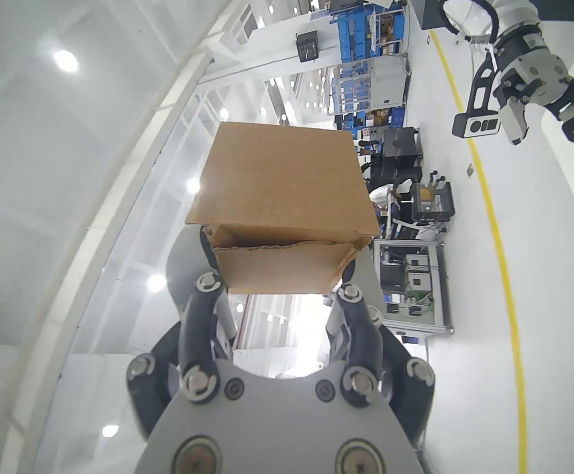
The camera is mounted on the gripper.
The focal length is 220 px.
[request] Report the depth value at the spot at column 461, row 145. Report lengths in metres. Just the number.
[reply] 2.38
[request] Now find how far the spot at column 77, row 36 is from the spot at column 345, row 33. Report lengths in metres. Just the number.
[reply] 6.22
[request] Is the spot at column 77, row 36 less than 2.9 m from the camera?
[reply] no
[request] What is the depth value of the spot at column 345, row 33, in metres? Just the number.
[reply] 5.31
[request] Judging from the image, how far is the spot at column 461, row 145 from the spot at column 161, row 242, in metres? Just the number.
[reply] 6.03
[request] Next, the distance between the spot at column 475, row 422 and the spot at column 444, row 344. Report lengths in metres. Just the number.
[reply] 1.05
